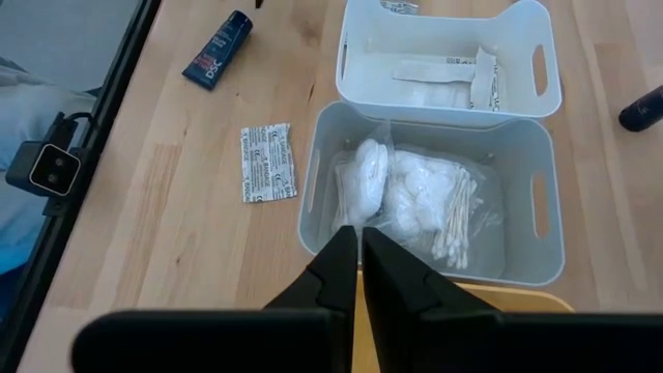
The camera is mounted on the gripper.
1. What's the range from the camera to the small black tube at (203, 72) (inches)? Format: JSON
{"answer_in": 15.8}
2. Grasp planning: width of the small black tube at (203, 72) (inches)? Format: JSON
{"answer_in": 1.3}
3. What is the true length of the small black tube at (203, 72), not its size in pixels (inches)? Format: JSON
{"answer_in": 4.1}
